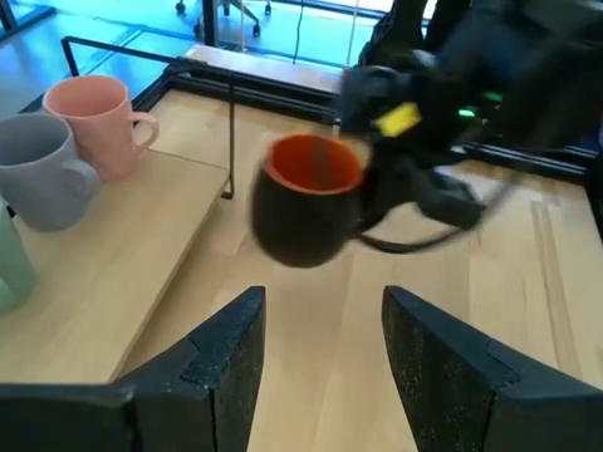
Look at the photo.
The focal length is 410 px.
Operator: Who's closer to the camera, the black mug located at (304, 200) or the low wooden board located at (103, 263)? Reply in plain English.
Robot: That's the black mug.
Operator: Check whether the black mug located at (304, 200) measures more than 4 cm from side to side. Write 1 for yes and 0 for no.
Robot: 1
Operator: From the camera, how far is the pink mug located at (87, 99)? Reply in plain English.
Robot: About 47.3 cm from the camera.
Operator: Distance of the pink mug located at (87, 99) relative to the black mug located at (304, 200)? Reply in plain English.
Robot: I'd say 31.3 cm.
